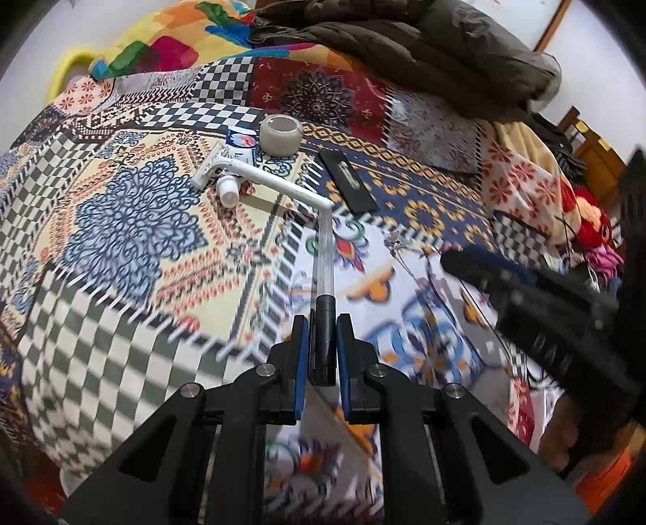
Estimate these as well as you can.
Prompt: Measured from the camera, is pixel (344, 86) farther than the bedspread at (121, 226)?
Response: yes

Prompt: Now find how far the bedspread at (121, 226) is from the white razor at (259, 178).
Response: approximately 10.9 centimeters

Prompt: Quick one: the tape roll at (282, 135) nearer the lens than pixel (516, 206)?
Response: yes

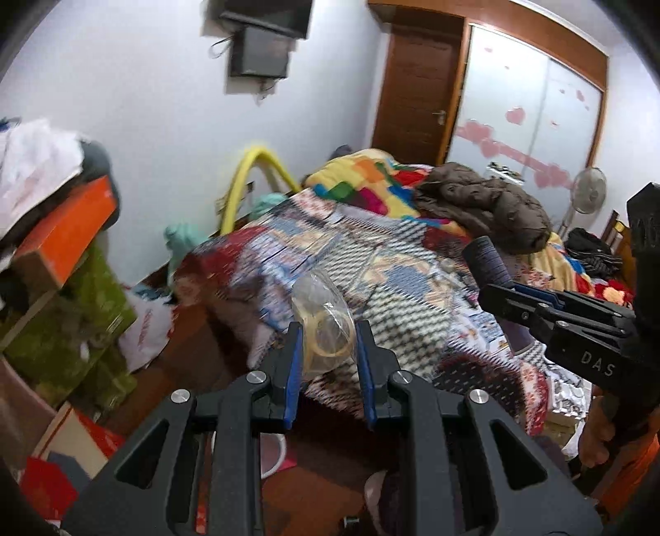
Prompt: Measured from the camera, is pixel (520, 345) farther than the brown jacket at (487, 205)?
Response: no

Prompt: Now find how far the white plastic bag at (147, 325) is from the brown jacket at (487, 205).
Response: approximately 126.5 centimeters

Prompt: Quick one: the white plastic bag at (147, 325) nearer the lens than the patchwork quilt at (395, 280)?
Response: no

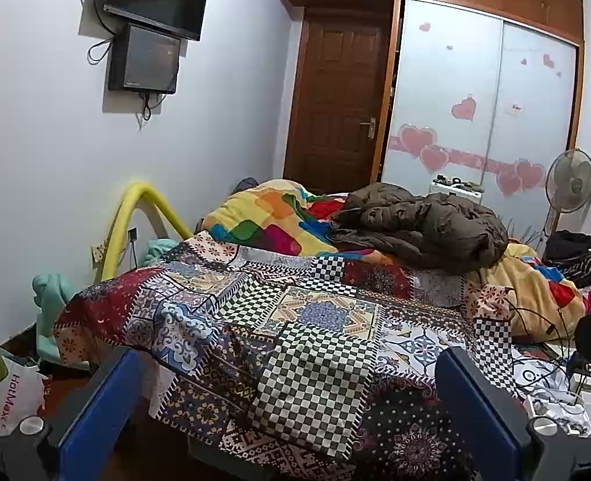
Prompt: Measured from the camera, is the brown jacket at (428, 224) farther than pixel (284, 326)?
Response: yes

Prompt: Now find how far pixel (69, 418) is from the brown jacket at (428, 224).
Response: approximately 98.6 centimeters

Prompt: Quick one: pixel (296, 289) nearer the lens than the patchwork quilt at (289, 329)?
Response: no

